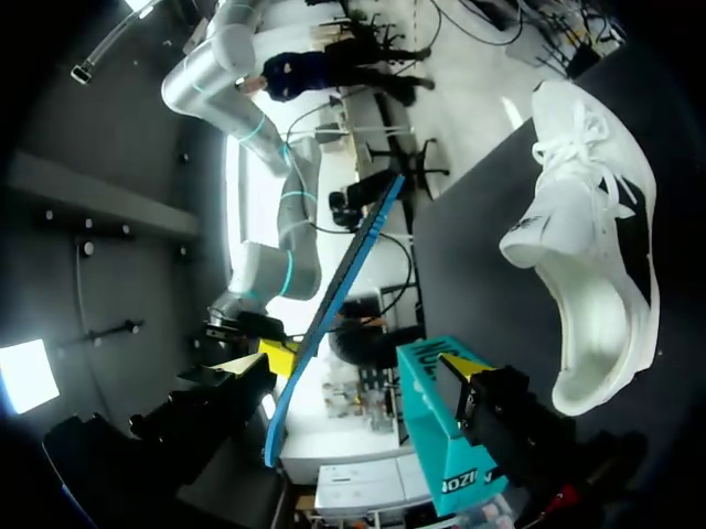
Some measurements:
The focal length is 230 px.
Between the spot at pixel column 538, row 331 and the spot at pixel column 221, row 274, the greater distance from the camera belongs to the spot at pixel column 221, row 274.
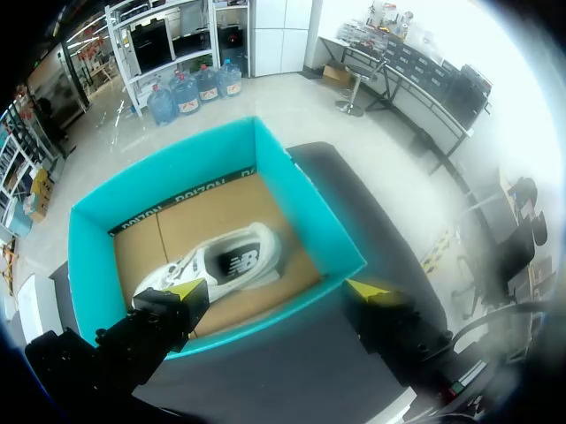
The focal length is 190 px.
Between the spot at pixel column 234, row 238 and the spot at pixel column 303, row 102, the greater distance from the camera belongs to the spot at pixel column 303, row 102.
